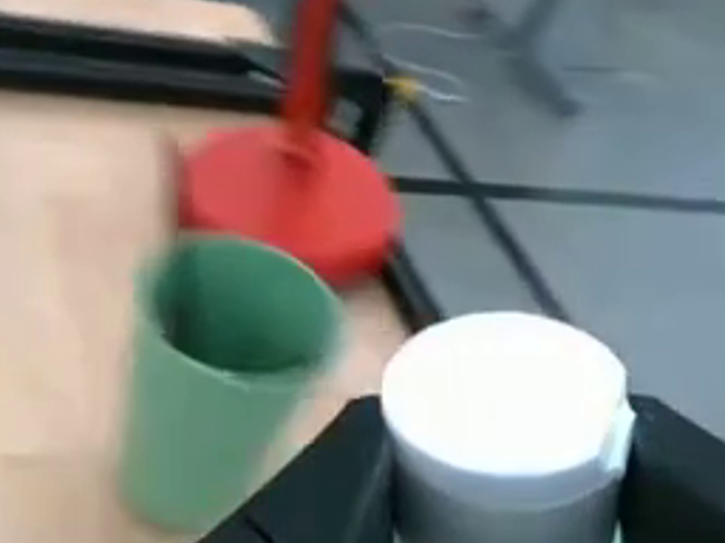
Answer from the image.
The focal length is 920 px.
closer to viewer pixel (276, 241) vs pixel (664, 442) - Pixel (664, 442)
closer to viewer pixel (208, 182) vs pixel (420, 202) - Pixel (208, 182)
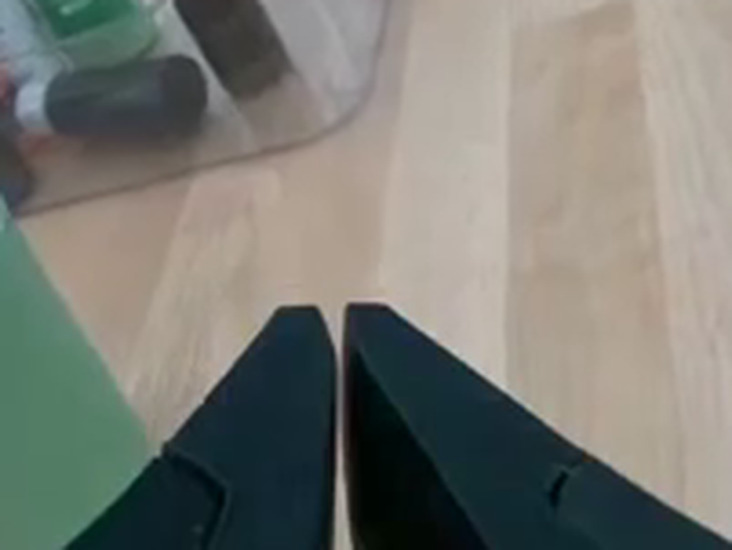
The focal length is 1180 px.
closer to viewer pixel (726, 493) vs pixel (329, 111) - Pixel (726, 493)
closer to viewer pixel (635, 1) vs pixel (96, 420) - Pixel (96, 420)
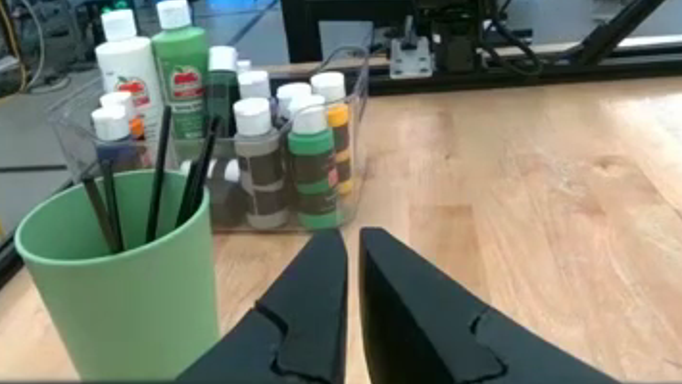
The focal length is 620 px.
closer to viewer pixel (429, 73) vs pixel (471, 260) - Pixel (471, 260)
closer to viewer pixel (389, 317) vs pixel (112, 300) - Pixel (389, 317)
